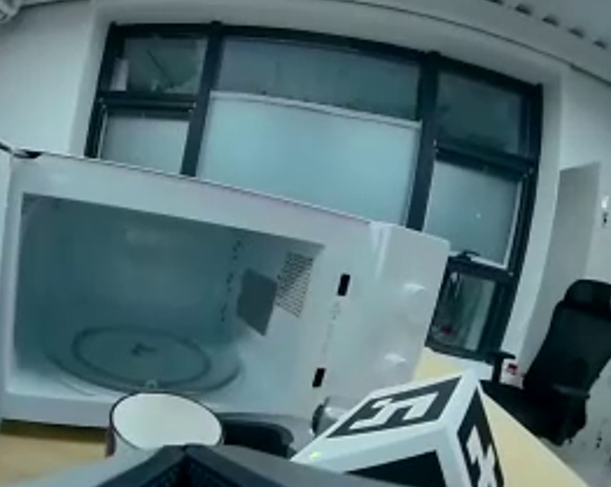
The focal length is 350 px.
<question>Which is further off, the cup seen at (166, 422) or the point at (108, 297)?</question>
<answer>point at (108, 297)</answer>
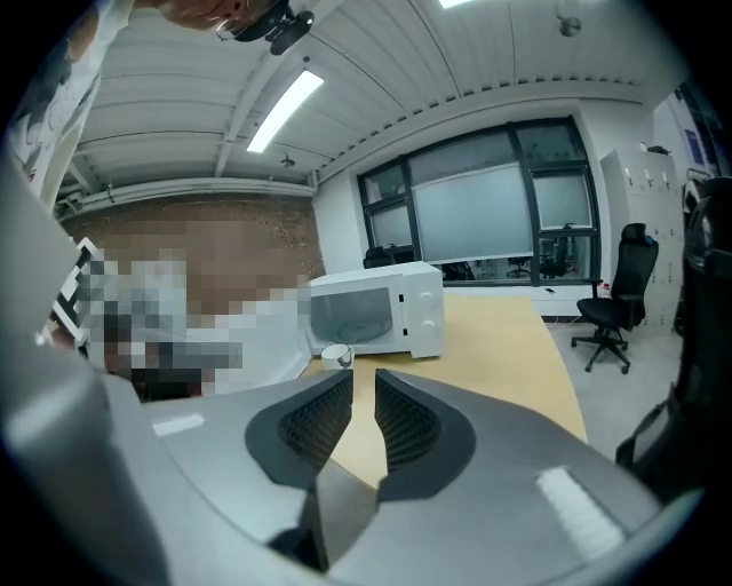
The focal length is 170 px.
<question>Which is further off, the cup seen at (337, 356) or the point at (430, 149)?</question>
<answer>point at (430, 149)</answer>
